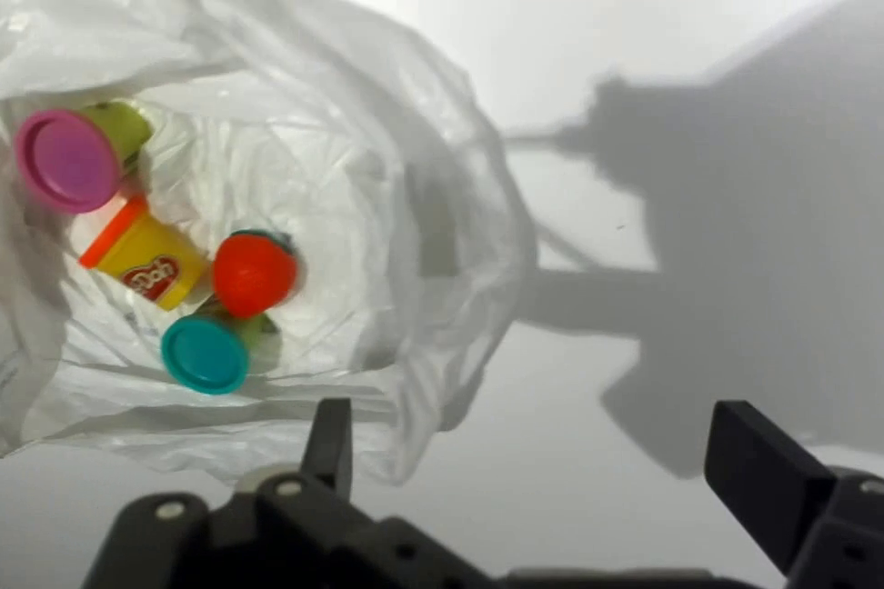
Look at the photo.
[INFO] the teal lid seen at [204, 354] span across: 0.052 m
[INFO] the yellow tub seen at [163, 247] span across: 0.057 m
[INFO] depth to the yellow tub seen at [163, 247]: 0.371 m
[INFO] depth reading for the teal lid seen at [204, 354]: 0.378 m
